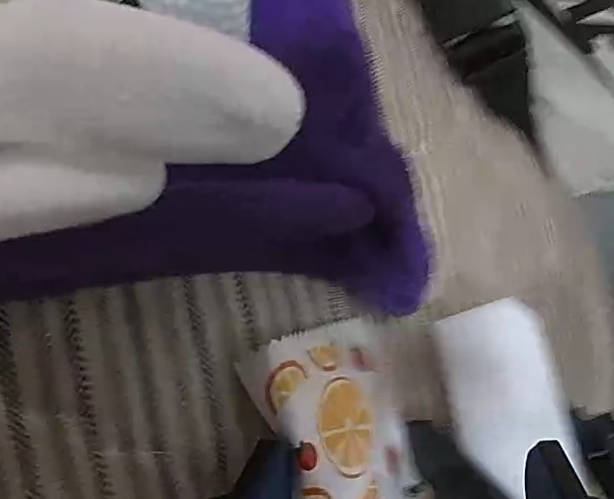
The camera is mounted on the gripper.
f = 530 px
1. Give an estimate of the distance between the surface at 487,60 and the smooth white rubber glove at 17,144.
roughly 9.5 inches
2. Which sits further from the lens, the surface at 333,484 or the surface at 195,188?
the surface at 333,484
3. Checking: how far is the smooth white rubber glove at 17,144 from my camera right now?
roughly 2.3 inches
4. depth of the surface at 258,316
roughly 5.5 inches
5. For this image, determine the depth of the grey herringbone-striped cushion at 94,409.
roughly 4.1 inches
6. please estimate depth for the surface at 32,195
roughly 2.4 inches
